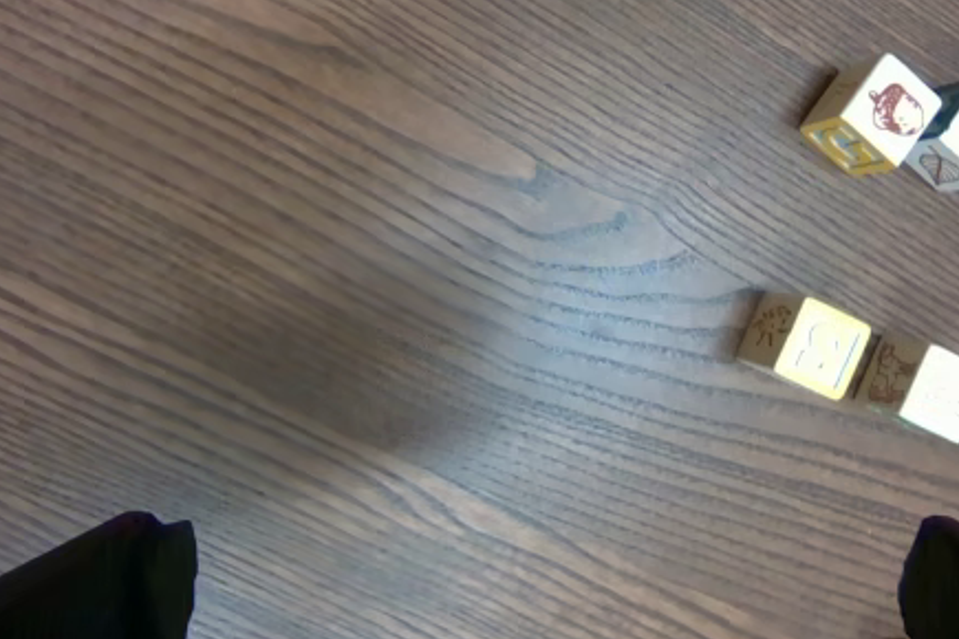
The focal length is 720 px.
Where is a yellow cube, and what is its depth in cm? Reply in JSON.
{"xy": [805, 342], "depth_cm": 26.1}
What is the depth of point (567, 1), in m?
0.268
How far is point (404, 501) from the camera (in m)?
0.270
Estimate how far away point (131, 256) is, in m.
0.247
